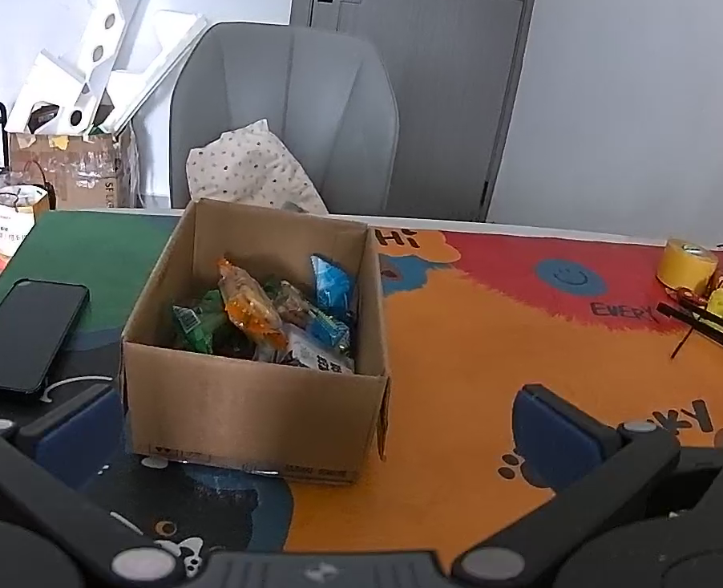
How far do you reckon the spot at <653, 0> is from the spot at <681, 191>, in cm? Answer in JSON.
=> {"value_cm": 52.1}
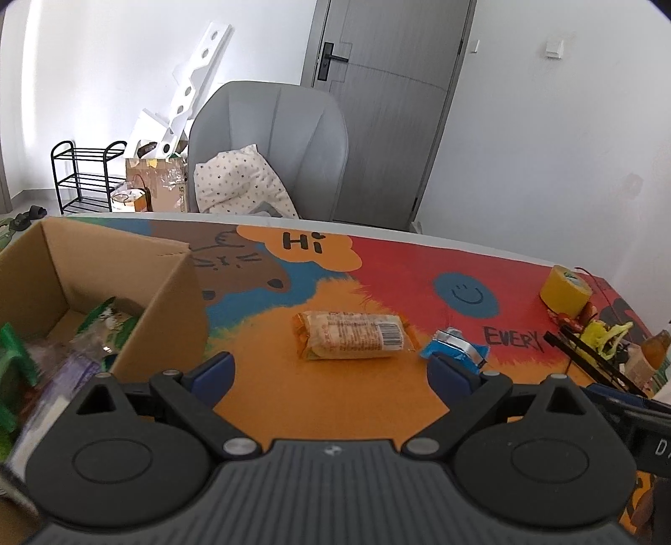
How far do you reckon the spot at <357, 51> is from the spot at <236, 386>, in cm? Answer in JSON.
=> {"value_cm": 178.6}
